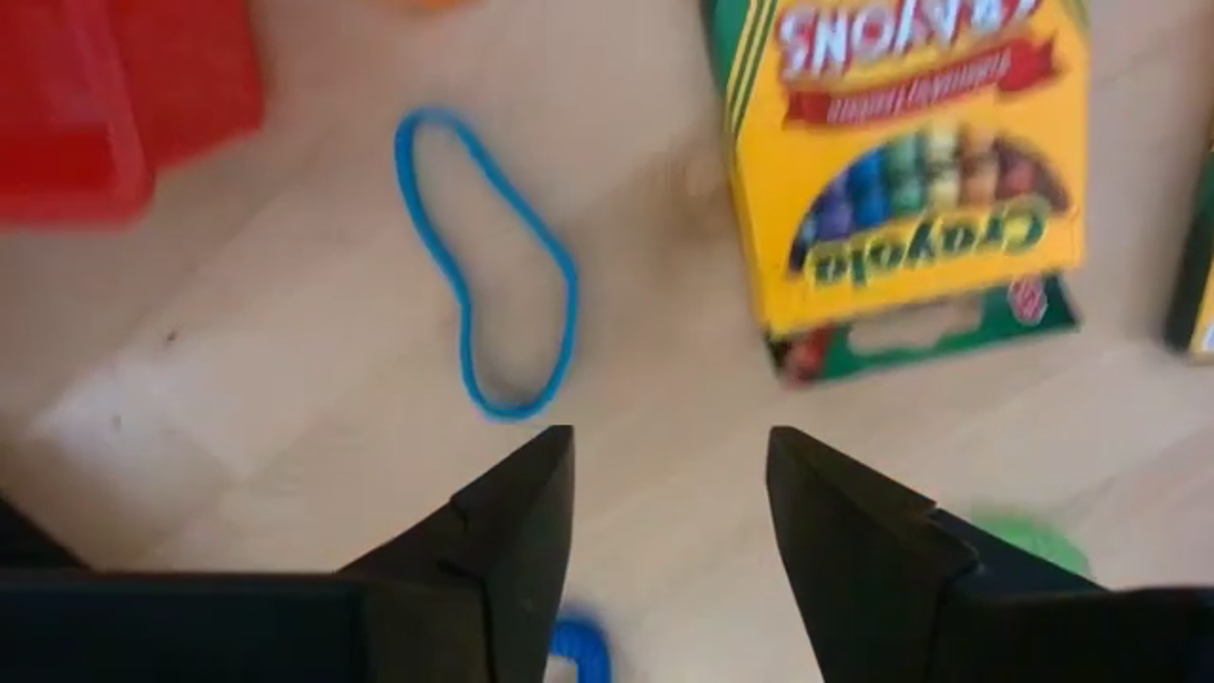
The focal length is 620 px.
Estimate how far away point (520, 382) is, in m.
0.158
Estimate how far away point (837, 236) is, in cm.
13.5
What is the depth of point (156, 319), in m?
0.154
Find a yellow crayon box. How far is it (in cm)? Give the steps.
Location: (907, 101)
Edges: (731, 168), (1084, 168)
Apparent size = 1084 - 731 = 353 px
Physical size ≈ 7.5 cm
Distance = focal length · physical size / apparent size = 620 · 7.5 / 353 = 13.2 cm
